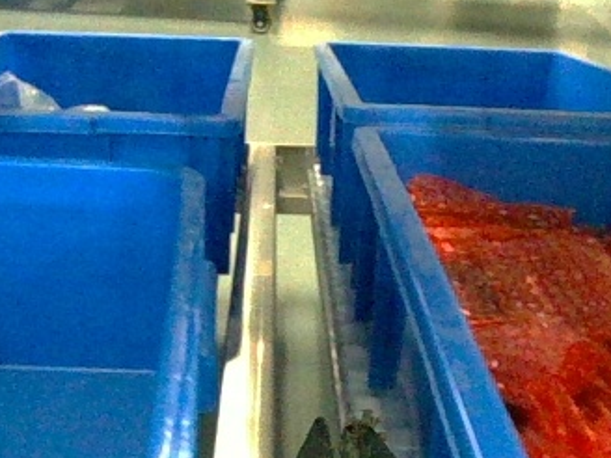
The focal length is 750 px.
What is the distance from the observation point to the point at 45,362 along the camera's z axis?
1.743 ft

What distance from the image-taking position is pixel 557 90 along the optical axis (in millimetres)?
1026

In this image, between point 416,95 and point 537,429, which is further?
point 416,95

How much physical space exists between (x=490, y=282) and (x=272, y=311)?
190mm

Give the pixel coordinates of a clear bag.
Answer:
(0,94)

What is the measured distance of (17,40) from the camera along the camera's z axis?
0.982m

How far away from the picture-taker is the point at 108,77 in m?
0.999

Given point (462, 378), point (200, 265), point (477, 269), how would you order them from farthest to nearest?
point (477, 269) → point (200, 265) → point (462, 378)

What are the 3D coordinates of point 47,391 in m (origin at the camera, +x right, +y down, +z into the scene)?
(-0.182, 0.115, 0.510)

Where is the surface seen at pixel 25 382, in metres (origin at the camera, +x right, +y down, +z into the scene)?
(-0.201, 0.110, 0.518)

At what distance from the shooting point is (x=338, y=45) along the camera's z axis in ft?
3.370

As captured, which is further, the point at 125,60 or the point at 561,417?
the point at 125,60

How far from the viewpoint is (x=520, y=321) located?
0.465m

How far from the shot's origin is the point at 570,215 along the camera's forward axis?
23.54 inches

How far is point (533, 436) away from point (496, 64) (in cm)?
77.3

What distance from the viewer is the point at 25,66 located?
99.0cm

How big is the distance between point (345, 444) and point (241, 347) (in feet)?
1.646

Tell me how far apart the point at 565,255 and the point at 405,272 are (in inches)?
8.54
